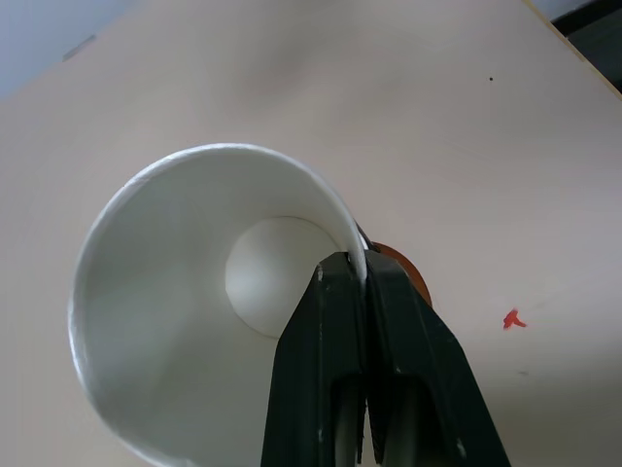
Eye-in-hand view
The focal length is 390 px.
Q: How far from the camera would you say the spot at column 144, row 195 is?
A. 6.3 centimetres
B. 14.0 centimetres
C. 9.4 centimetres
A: C. 9.4 centimetres
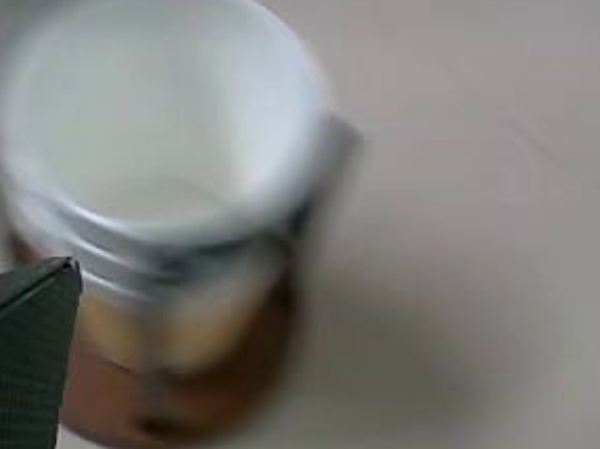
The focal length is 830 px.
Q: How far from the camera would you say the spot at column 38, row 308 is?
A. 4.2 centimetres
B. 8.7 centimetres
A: B. 8.7 centimetres
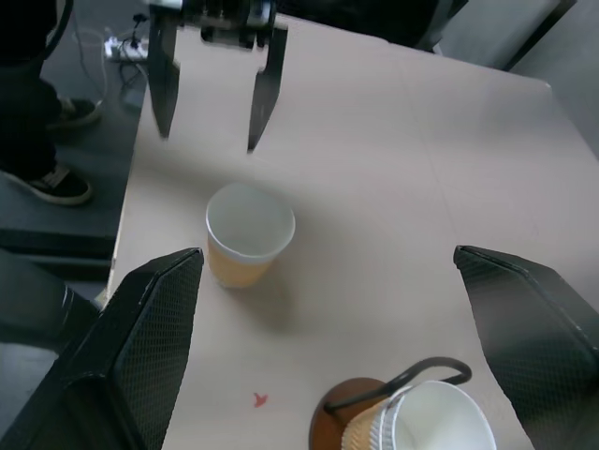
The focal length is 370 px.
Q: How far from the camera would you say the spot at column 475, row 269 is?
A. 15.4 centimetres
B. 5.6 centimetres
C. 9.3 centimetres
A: C. 9.3 centimetres
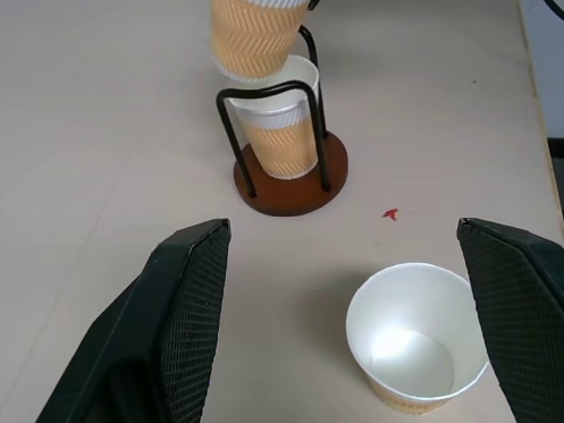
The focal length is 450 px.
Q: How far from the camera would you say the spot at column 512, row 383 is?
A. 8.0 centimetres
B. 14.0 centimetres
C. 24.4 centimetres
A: A. 8.0 centimetres
